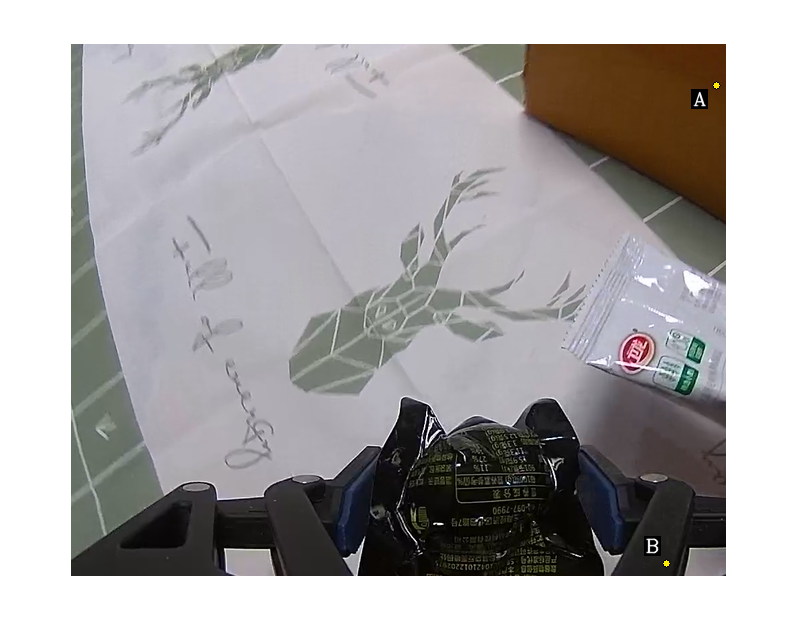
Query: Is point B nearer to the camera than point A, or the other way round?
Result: Point B is nearer.
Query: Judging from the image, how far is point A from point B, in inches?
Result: approx 8.5 in
